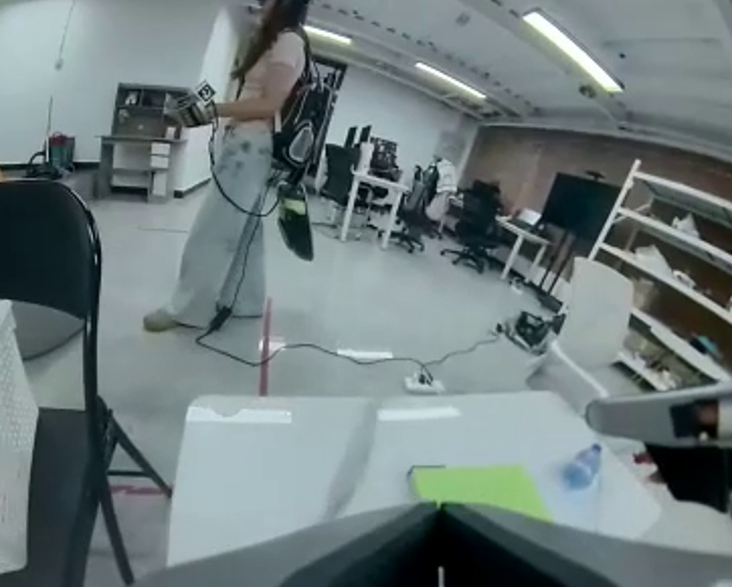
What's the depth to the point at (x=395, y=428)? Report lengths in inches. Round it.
22
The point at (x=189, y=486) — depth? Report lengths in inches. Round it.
15
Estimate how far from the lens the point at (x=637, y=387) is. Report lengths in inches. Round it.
77
